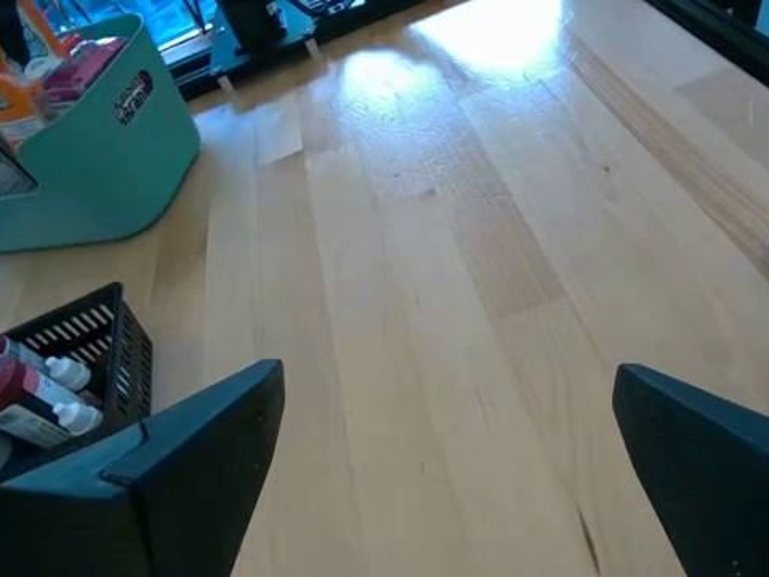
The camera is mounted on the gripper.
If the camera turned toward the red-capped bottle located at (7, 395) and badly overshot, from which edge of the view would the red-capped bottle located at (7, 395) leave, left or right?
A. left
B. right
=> B.
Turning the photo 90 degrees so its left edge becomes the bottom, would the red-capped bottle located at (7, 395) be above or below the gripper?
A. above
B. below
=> B.
